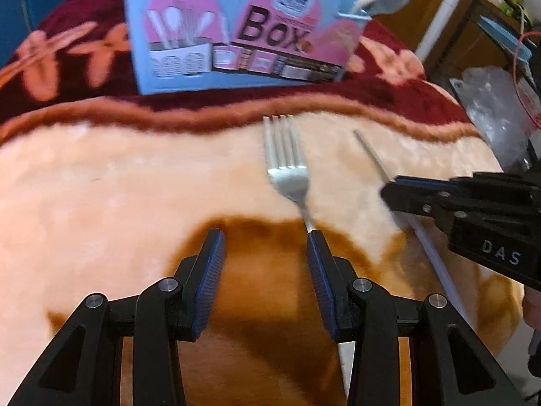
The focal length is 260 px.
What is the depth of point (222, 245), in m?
0.112
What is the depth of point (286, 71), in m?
0.195
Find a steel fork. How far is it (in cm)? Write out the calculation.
Position in the image: (286, 172)
Edges: (267, 175), (308, 170)
Apparent size = sqrt((308 - 267)^2 + (175 - 170)^2) = 41 px
True size: about 2.6 cm
Depth = focal length * true size / apparent size = 260 * 2.6 / 41 = 16.5 cm
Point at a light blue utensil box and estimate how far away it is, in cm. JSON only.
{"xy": [232, 23], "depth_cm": 14.6}
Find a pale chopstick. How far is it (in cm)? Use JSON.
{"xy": [369, 151], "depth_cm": 18.0}
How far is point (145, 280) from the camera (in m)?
0.107
